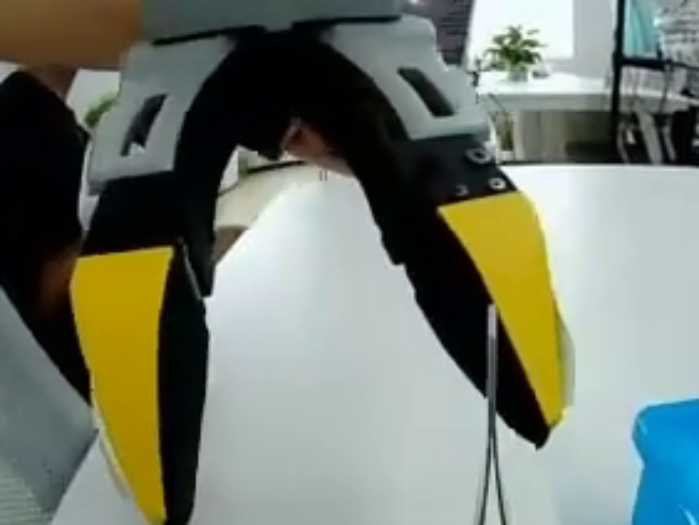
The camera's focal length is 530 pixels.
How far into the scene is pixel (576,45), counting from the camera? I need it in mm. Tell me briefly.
Pixel (576,45) appears at a camera distance of 3831 millimeters.
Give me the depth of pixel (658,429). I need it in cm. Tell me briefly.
Pixel (658,429) appears at a camera distance of 14.2 centimeters.
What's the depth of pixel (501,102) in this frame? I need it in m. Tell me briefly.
Pixel (501,102) has a depth from the camera of 2.099 meters.
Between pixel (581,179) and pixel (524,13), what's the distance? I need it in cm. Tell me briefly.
The vector from pixel (581,179) to pixel (524,13) has a length of 390.2 centimeters.
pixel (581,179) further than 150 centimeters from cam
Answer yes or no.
no
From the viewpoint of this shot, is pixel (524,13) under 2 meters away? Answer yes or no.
no
